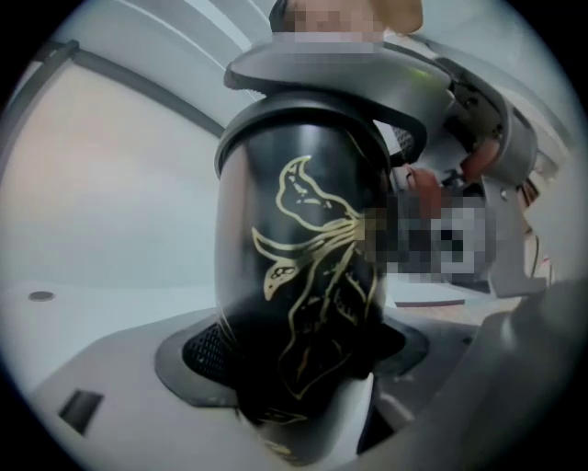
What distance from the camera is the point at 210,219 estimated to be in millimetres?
852

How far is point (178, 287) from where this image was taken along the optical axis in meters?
0.627

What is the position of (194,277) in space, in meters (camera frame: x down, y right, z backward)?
(0.254, -0.630, -0.722)

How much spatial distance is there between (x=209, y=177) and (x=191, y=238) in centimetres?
44.5

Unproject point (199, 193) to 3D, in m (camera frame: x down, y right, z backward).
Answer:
(-0.276, -0.630, -0.774)

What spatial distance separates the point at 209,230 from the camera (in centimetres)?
84.0

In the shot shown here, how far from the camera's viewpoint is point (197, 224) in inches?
30.28

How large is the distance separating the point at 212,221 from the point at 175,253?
0.328 m

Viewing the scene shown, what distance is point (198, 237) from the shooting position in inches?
30.37

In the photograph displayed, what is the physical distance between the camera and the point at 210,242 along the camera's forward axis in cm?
84.9

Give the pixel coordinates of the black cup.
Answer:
(294, 212)

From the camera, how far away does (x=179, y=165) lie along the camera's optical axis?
0.634 metres

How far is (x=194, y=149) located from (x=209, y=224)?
0.520 m

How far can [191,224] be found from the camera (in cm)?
72.9
